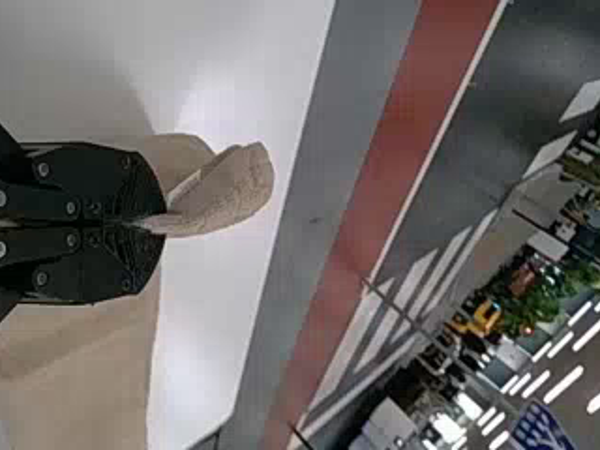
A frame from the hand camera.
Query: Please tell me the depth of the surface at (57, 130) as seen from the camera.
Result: I'd say 0.29 m.
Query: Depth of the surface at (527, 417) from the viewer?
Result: The depth is 2.85 m.
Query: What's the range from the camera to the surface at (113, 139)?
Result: Close to 0.33 m.
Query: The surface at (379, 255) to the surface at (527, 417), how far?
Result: 1.62 m
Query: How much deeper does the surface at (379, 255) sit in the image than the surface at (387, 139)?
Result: Approximately 1.21 m.
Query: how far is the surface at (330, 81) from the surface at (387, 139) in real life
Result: They're about 0.79 m apart.
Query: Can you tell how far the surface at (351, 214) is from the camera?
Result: It's about 2.71 m away.
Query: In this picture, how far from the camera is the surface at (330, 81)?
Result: Roughly 1.76 m.
